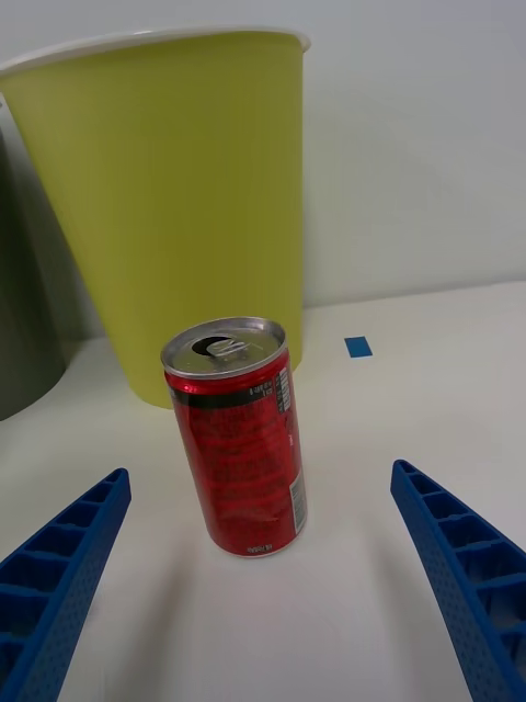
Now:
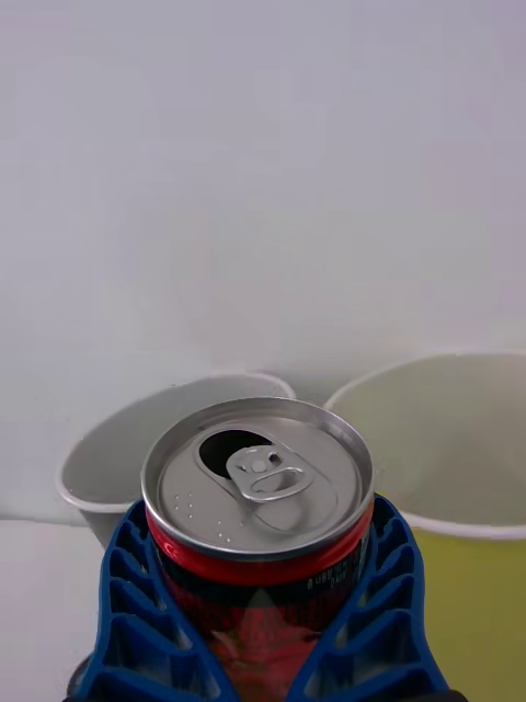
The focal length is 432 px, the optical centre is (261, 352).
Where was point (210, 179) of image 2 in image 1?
out of view
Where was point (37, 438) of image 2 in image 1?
out of view
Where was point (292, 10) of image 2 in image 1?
out of view
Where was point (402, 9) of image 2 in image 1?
out of view
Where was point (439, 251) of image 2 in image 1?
out of view
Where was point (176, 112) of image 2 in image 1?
out of view
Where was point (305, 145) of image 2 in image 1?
out of view
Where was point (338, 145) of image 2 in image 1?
out of view
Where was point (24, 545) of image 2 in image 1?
out of view
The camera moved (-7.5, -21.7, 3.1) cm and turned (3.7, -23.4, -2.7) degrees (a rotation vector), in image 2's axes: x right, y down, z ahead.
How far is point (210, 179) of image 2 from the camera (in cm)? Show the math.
In image 1: out of view, so can't triangulate
Estimated depth ≈ 36.1 cm
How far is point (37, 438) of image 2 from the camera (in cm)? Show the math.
In image 1: out of view, so can't triangulate
Estimated depth ≈ 60.8 cm
